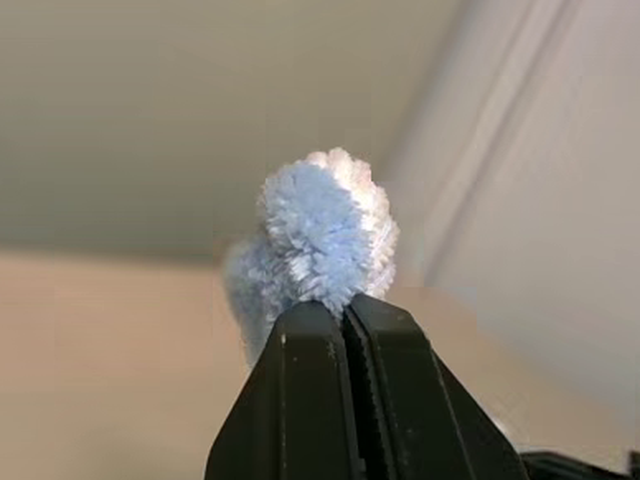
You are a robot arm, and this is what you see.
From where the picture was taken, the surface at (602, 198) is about 0.845 metres away.
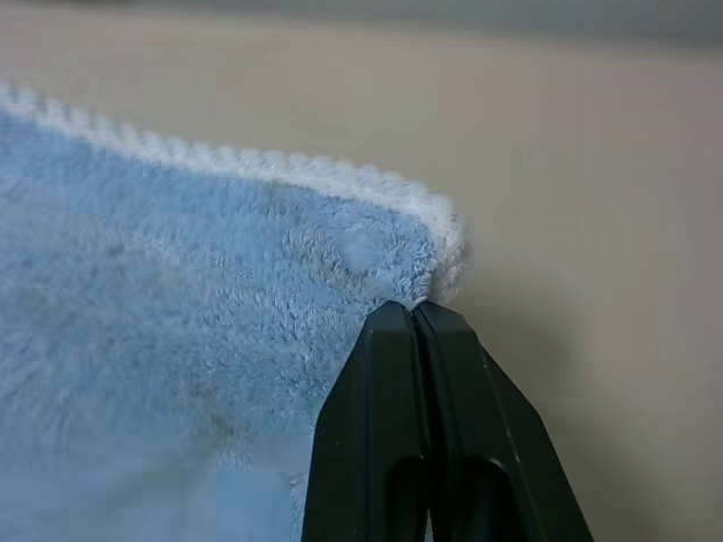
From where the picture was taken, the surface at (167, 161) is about 0.119 metres away.
